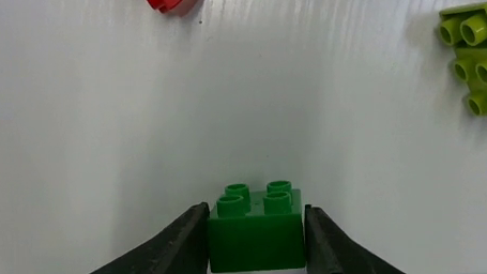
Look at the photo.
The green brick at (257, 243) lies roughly 0.5 in from the fingertips.
